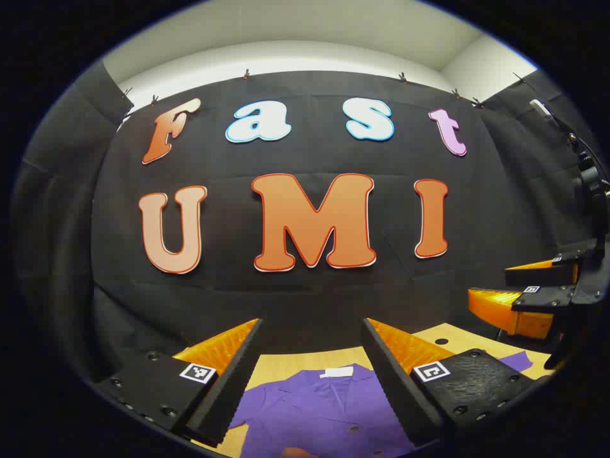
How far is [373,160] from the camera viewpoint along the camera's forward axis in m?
0.671

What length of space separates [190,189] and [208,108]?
444mm

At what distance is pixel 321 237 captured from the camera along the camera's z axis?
637 mm

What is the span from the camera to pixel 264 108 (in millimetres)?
676

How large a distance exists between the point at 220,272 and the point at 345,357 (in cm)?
57.5

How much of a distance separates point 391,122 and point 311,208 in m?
0.548

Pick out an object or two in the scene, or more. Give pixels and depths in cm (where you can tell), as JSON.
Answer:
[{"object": "small square black-and-white marker", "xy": [197, 373]}, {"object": "white tag", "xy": [336, 372], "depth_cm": 50.3}, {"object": "purple shirt", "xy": [319, 408]}]

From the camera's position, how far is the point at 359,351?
2.076 feet

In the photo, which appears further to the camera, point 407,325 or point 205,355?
point 407,325

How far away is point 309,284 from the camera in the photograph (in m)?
0.646

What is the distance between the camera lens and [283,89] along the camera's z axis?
2.254ft

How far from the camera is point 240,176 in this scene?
2.138ft

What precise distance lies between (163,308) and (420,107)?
1.542 metres

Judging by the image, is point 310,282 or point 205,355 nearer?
point 205,355

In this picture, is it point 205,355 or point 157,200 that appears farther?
point 157,200

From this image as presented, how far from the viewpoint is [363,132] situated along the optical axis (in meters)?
0.675

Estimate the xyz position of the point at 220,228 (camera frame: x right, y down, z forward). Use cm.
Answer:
(-28.3, -0.4, 63.8)

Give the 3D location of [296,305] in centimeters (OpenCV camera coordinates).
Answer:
(-3.1, 29.5, 64.6)
